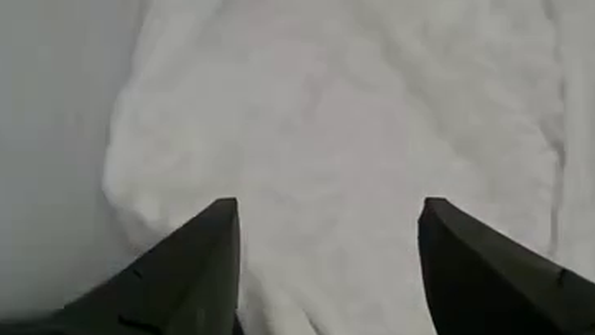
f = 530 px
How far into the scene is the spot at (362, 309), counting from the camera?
Depth: 11.7 inches.
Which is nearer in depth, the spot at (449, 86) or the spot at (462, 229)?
That's the spot at (462, 229).
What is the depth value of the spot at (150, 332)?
The camera is 2.3 inches from the spot at (150, 332).
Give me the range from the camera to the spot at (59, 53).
Roughly 11.6 inches from the viewpoint.
